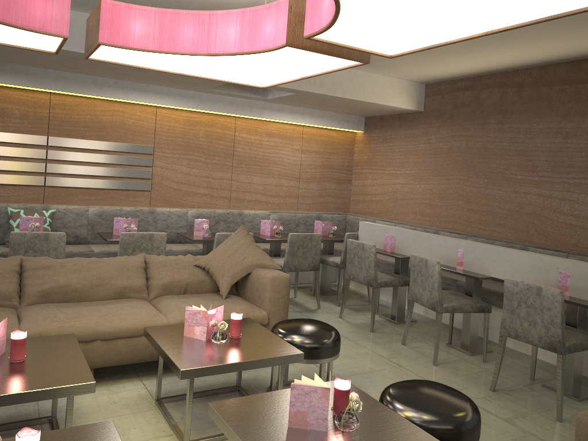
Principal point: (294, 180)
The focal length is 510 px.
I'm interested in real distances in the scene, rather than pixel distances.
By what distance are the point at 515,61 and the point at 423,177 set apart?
175 cm

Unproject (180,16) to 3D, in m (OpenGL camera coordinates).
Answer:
(-0.58, 0.83, -2.57)

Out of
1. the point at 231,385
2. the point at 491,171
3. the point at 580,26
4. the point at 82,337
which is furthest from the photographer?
the point at 491,171

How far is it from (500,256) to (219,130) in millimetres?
3513

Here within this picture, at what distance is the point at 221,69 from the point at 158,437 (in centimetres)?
197

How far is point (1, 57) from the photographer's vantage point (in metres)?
4.52

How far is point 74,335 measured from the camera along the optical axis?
263cm

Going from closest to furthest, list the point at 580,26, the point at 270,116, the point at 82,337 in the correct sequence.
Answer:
the point at 82,337 < the point at 580,26 < the point at 270,116

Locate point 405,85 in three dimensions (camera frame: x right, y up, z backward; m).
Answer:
(1.28, 1.09, -5.82)

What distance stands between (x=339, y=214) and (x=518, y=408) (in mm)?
3903

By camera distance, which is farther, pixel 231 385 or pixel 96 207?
pixel 96 207

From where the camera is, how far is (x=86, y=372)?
2.18m

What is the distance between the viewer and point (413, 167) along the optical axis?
6.07 m

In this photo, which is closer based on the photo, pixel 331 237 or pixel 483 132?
pixel 483 132

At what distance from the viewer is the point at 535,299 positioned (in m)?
3.11

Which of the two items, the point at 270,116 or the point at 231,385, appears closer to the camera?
the point at 231,385

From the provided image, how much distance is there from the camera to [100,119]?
5.38m

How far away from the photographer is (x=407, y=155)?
243 inches

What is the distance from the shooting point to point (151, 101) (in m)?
5.46

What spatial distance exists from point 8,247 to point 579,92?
5.31 meters

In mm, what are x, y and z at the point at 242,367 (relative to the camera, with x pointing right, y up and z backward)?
(-247, -898, -2443)

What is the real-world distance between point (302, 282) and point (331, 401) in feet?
13.6

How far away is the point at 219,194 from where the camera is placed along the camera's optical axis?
6104 millimetres
